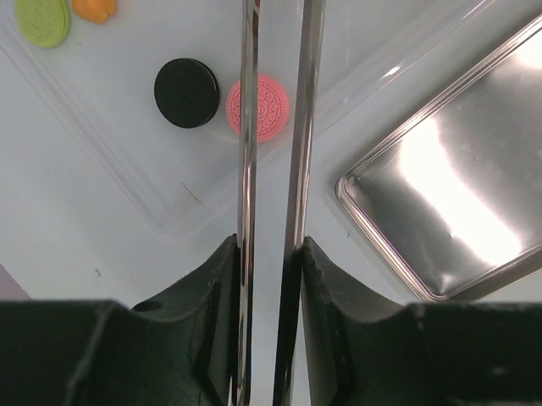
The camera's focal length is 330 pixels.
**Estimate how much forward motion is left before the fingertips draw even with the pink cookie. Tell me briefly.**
Approx. 10.8 cm.

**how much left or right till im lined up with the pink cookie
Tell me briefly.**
From here, 0.2 cm to the right.

